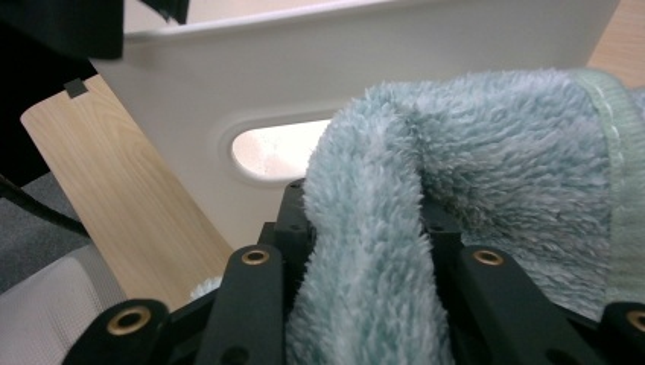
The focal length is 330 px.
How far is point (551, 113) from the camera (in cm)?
7.6
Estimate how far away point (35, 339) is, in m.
0.239
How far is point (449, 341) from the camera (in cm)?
6.4
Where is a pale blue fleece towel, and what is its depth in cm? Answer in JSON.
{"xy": [489, 189], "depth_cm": 8.1}
